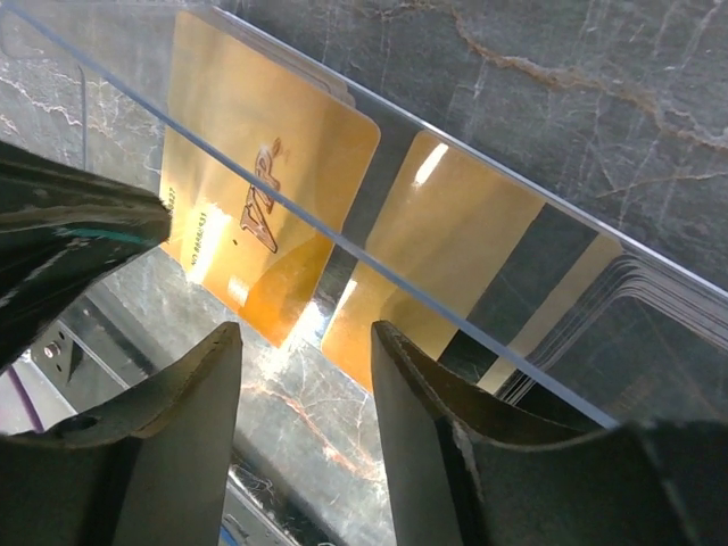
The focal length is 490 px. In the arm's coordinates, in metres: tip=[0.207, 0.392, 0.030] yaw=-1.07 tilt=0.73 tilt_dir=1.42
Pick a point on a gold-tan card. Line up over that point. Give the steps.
Gold-tan card: at (287, 131)
Going straight down, the gripper lands at: (342, 303)
Offset right in the image ≈ -0.015 m
Offset up in the image ≈ 0.056 m
Image right, in the arm's axes = (cos(yaw), sin(yaw)) = (cos(-1.07), sin(-1.07)) = (0.480, -0.877)
Image up, in the arm's axes = (-sin(yaw), cos(yaw)) = (0.877, 0.480)
Move = offset right × image right + offset up × image up = -0.015 × (0.480, -0.877) + 0.056 × (0.877, 0.480) = (0.042, 0.040) m
Target = tip + move = (0.207, 0.392) + (0.042, 0.040) = (0.249, 0.432) m
Length of the move = √(0.042² + 0.040²) = 0.058 m
Lined up to begin with (within 0.02 m)? 0.058 ≥ 0.02, so no
